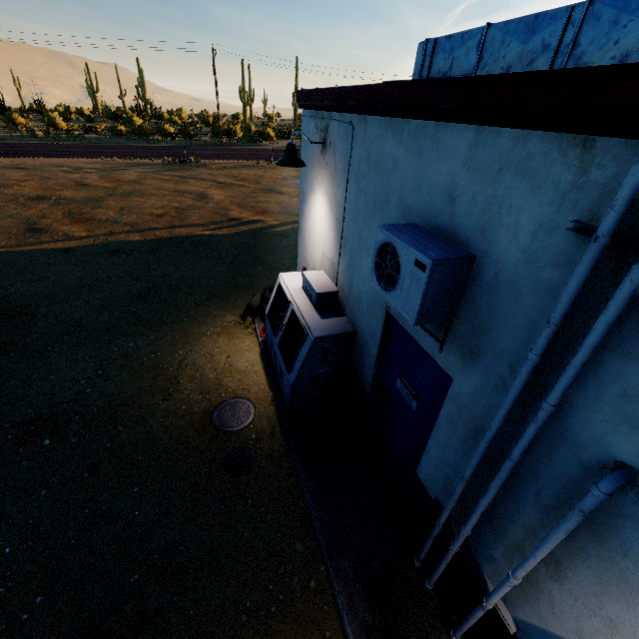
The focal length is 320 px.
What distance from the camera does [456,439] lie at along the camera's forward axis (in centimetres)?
275

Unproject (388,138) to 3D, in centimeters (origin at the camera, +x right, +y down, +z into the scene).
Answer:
(68, -178, 314)

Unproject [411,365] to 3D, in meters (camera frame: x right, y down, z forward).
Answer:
(0.98, 0.49, 3.38)

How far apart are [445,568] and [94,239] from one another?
13358 millimetres

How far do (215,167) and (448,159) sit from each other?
2439cm

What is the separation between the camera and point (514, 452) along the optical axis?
2045 mm

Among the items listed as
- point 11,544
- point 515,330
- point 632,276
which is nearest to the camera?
point 632,276

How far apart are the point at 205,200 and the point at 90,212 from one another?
16.1 ft

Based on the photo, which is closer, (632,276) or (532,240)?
(632,276)

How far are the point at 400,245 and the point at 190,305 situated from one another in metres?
6.68

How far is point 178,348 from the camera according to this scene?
6.42 metres

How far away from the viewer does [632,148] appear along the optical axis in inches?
55.5

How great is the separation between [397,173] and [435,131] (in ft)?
1.89

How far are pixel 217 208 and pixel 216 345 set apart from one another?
35.0 feet

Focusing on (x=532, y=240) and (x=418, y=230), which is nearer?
(x=532, y=240)

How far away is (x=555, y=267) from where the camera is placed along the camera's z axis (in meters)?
1.79

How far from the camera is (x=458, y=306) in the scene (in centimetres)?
246

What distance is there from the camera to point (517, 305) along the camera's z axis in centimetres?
204

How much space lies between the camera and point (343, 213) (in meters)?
4.32

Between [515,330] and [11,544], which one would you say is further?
[11,544]

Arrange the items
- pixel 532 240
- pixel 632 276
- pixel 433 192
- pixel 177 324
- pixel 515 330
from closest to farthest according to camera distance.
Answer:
pixel 632 276 < pixel 532 240 < pixel 515 330 < pixel 433 192 < pixel 177 324

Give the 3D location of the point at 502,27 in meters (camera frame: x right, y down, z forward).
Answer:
(1.69, -2.69, 2.95)

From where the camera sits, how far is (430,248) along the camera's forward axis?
2.32 meters
